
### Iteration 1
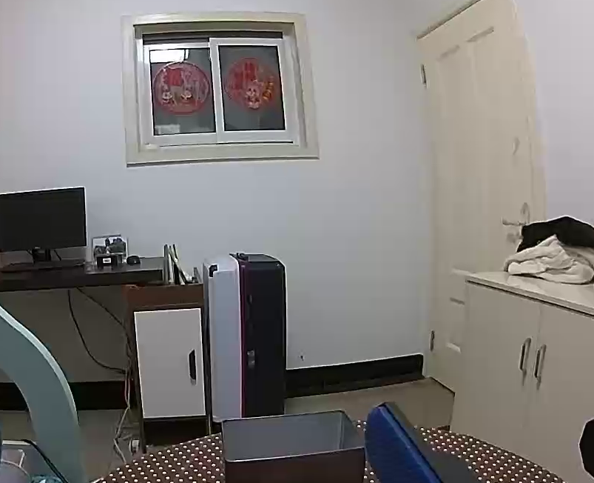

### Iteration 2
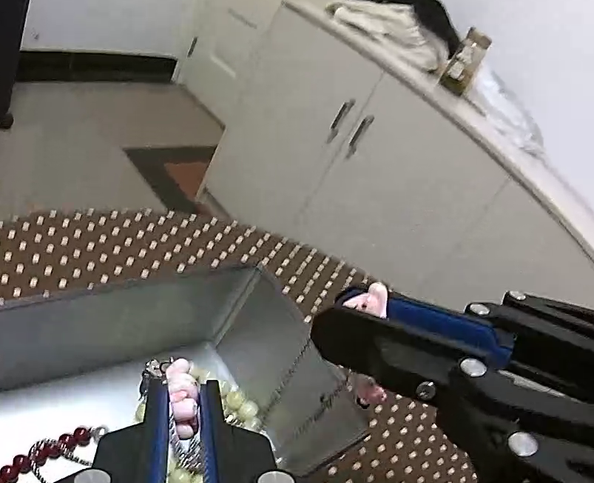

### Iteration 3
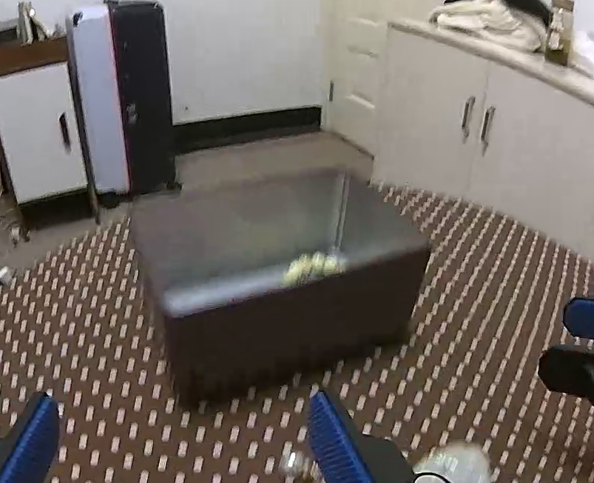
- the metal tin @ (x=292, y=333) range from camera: 0.7 feet
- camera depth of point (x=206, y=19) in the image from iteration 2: 7.0 feet
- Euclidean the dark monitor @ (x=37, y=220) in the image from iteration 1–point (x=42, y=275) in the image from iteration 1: 1.3 feet
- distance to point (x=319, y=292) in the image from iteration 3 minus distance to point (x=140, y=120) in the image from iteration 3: -4.5 feet
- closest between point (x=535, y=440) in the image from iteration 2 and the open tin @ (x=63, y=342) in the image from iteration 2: point (x=535, y=440) in the image from iteration 2
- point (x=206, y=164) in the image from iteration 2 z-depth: 5.9 feet
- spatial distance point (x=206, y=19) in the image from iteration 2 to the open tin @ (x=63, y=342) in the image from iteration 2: 7.6 feet
